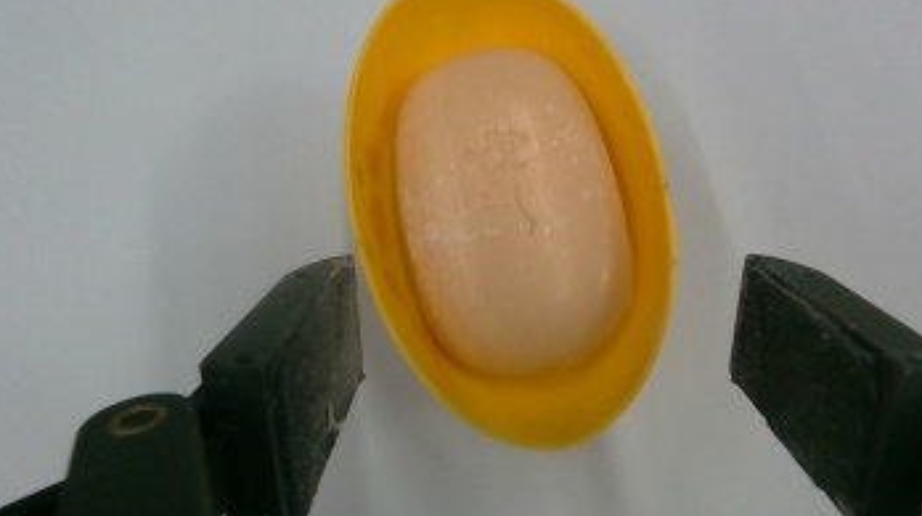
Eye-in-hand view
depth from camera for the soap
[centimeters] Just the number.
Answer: 14.4
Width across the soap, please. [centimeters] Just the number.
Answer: 5.5
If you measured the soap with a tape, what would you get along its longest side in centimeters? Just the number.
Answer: 8.8
